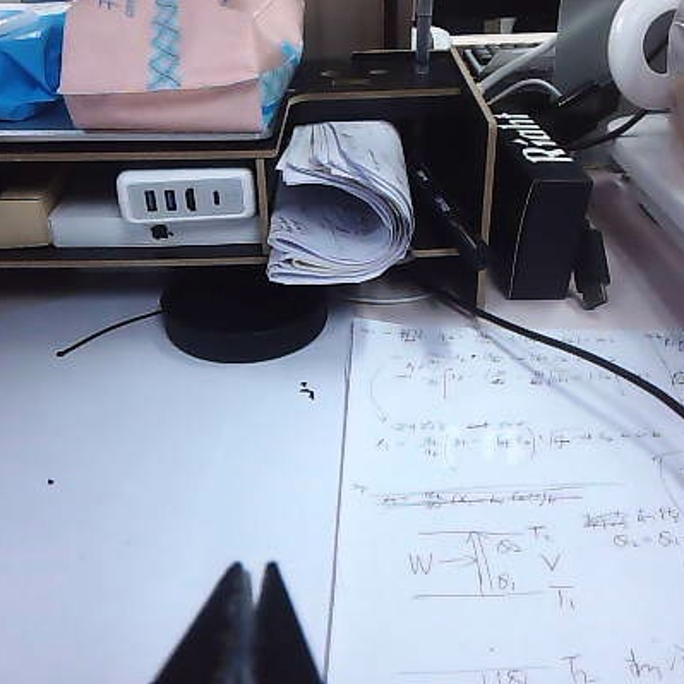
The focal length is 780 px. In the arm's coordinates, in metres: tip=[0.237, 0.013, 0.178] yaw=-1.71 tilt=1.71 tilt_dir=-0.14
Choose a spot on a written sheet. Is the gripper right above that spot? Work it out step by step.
Written sheet: pixel (563, 498)
Going straight down, the gripper lands: below the picture
Gap right in the picture ≈ 0.098 m
Gap up in the picture ≈ 0.199 m
Picture right, in the arm's axes = (cos(yaw), sin(yaw)) = (cos(-1.71), sin(-1.71)) = (-0.139, -0.990)
Picture up, in the arm's axes = (-sin(yaw), cos(yaw)) = (0.990, -0.139)
Move = gap right × picture right + gap up × picture up = 0.098 × (-0.139, -0.990) + 0.199 × (0.990, -0.139) = (0.183, -0.125) m
New position = tip + move = (0.237, 0.013) + (0.183, -0.125) = (0.420, -0.112) m
Distance to move = √(0.183² + (-0.125)²) = 0.222 m
Lined up (within 0.02 m)? 0.222 ≥ 0.02, so no
